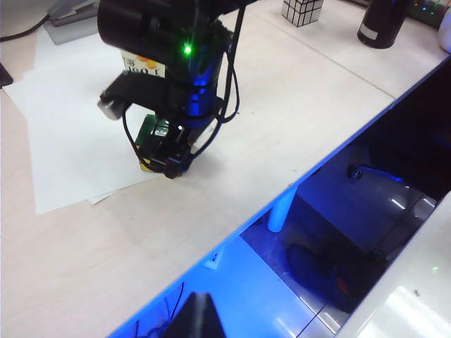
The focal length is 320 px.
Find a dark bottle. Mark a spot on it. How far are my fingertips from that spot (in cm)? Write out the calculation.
Where the fingertips would meet: pixel (200, 298), depth ≈ 9.5 cm
Dark bottle: pixel (384, 24), depth ≈ 60.1 cm
Forward = object depth - fingertip depth = 60.1 - 9.5 = 50.6 cm
Right of the fingertips ≈ 29.5 cm
Down from the fingertips ≈ -31.1 cm
Total distance = √(forward² + right² + down²) = √(50.6² + 29.5² + (-31.1)²) = 66.3 cm
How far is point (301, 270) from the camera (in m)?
1.167
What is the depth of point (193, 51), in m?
0.286
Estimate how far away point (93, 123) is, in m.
0.500
